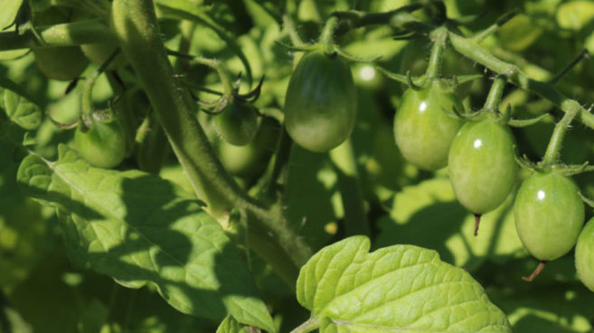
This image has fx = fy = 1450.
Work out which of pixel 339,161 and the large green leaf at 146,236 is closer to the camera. large green leaf at 146,236
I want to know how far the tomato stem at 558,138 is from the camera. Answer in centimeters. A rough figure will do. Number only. 40
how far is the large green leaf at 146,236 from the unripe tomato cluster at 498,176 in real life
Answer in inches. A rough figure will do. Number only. 4
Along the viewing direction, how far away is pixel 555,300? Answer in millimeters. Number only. 530
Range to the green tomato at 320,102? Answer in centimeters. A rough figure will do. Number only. 42
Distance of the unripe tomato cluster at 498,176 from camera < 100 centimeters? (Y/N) Y
